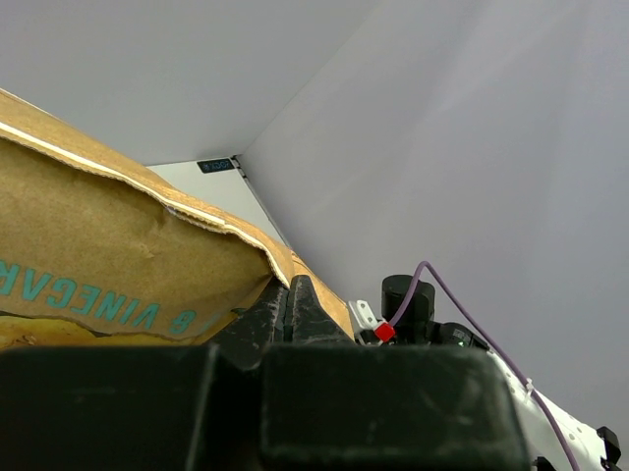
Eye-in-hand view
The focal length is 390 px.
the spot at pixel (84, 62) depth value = 49.6 cm
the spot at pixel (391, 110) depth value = 79.9 cm
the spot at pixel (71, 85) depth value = 51.9 cm
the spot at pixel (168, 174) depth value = 83.2 cm
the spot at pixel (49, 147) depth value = 10.1 cm
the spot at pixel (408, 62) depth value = 75.7 cm
